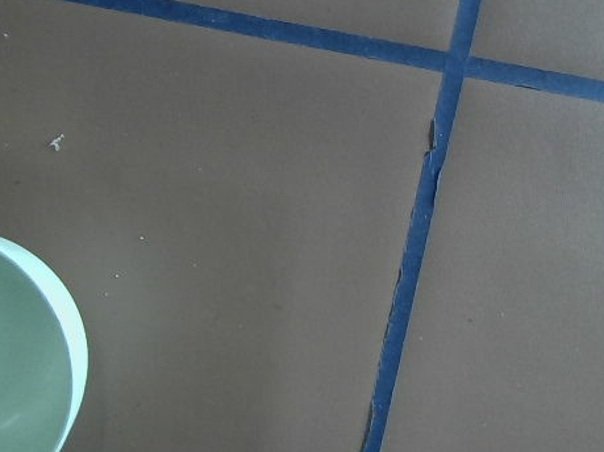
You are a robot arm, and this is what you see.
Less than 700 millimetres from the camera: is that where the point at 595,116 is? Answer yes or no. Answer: Yes
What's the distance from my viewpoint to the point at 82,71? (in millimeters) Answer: 311
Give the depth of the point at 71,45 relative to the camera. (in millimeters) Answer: 310
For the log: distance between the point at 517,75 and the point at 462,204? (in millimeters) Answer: 69
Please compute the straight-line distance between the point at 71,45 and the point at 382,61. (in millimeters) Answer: 159
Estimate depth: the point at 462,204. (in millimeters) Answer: 306
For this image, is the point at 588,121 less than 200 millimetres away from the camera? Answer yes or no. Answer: No
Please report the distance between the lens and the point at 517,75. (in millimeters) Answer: 295
